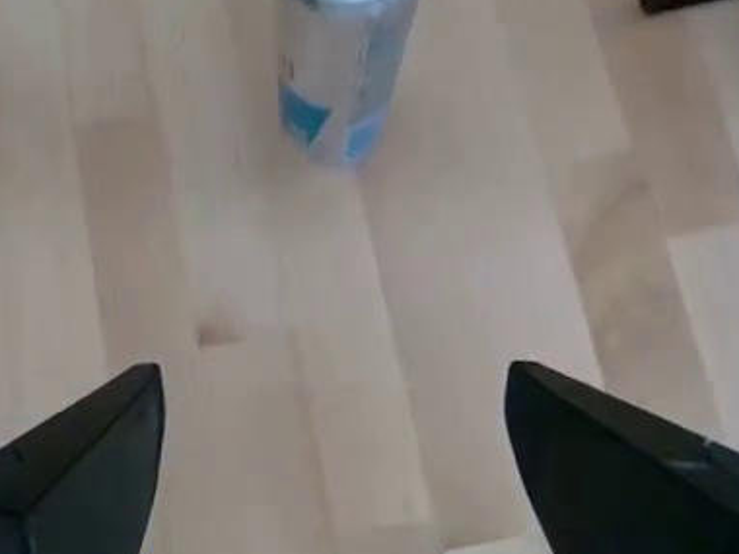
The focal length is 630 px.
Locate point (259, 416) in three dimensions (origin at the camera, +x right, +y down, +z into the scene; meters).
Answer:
(-0.053, 0.067, 0.298)

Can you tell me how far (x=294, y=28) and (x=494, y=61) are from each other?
156 millimetres

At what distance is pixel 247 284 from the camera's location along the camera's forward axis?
0.311 meters

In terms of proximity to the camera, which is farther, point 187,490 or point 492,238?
point 492,238

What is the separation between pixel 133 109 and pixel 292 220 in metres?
0.105

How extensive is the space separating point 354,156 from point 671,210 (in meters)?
0.159

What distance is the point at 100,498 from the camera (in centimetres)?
7.1

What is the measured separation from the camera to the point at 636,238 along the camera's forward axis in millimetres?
333

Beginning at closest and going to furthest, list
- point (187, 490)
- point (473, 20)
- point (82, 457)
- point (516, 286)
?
point (82, 457), point (187, 490), point (516, 286), point (473, 20)

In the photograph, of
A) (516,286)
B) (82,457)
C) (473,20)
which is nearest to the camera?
(82,457)

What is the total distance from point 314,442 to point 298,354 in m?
0.042

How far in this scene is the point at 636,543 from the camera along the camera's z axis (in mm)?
80

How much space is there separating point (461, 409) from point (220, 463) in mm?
117

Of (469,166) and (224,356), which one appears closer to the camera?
(224,356)

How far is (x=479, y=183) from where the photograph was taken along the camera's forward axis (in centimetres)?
33.2

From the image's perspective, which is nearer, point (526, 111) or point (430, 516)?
point (430, 516)

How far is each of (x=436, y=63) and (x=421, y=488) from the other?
0.216m

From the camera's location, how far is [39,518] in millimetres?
56

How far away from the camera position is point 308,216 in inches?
12.62

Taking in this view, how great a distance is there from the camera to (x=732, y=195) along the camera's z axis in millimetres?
342

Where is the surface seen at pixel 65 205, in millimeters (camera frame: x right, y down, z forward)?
(-158, -38, 311)

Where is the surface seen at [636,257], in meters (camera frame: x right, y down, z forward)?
(0.129, -0.009, 0.331)

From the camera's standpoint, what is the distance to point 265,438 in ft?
0.972
